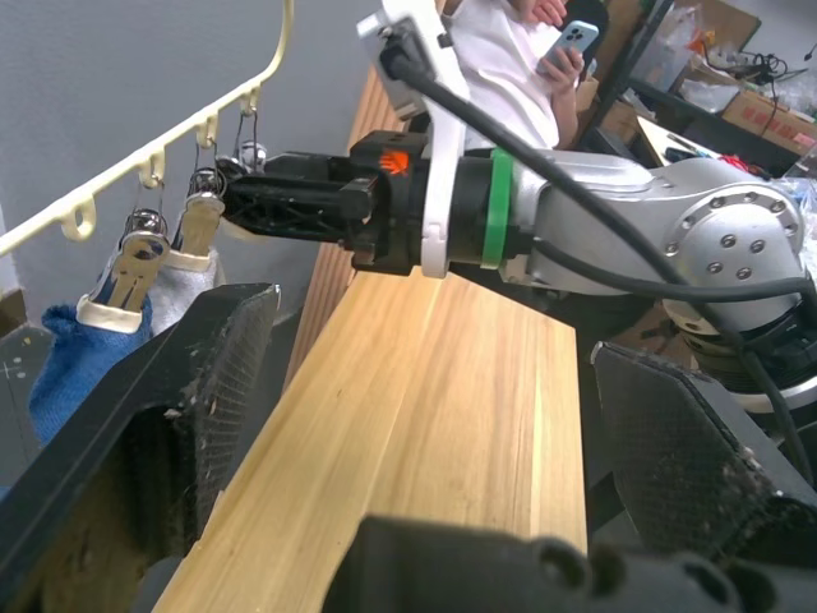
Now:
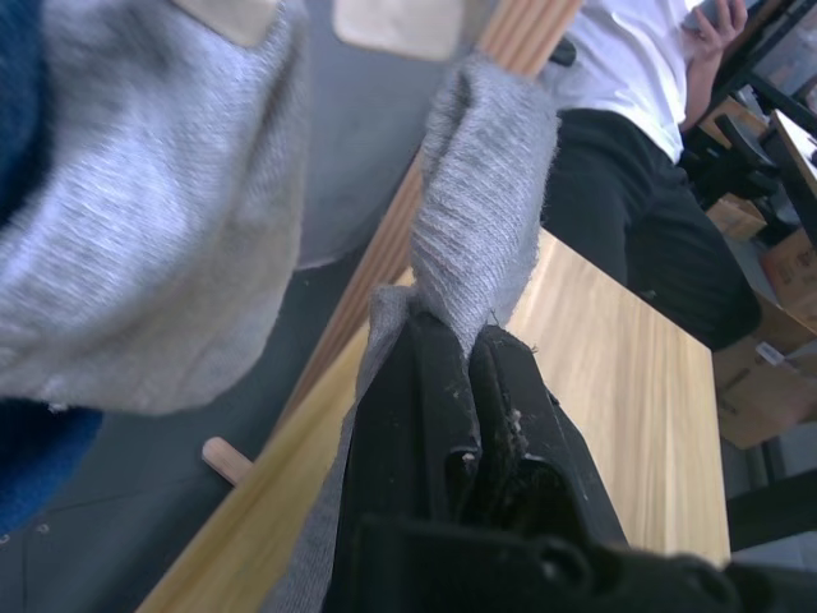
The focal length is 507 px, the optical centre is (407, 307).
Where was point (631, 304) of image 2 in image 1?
[507, 308]
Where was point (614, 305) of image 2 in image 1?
[493, 311]
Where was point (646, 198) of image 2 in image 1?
hidden
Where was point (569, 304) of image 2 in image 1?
[459, 319]
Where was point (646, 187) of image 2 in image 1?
hidden
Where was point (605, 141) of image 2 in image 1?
hidden
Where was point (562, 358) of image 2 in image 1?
[455, 357]
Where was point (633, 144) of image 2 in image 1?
hidden
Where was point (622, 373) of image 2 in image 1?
[500, 359]
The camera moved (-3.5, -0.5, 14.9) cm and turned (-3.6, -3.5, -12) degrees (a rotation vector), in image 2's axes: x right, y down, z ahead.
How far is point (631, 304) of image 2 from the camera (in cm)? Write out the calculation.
Match in image 1: (507, 308)
Lens distortion: small
Without the rotation = (507, 308) rotated by (3.6, 3.5, 12) degrees = (540, 300)
Shift in x = 540 − 631 = -91 px
Pixels from centre = 540 − 407 = 133 px
Depth = (focal length × move right − pixels from centre × move ahead) ÷ shift = (507 × (-3.5) − 133 × 14.9) ÷ (-91) = (-1774.5 − 1981.7) ÷ (-91) = -3756.2 ÷ (-91) = 41.3 cm
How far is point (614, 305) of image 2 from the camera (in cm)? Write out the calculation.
Match in image 1: (493, 311)
Lens distortion: small
Without the rotation = (493, 311) rotated by (3.6, 3.5, 12) degrees = (526, 300)
Shift in x = 526 − 614 = -88 px
Pixels from centre = 526 − 407 = 119 px
Depth = (focal length × move right − pixels from centre × move ahead) ÷ shift = (507 × (-3.5) − 119 × 14.9) ÷ (-88) = (-1774.5 − 1773.1) ÷ (-88) = -3547.6 ÷ (-88) = 40.3 cm
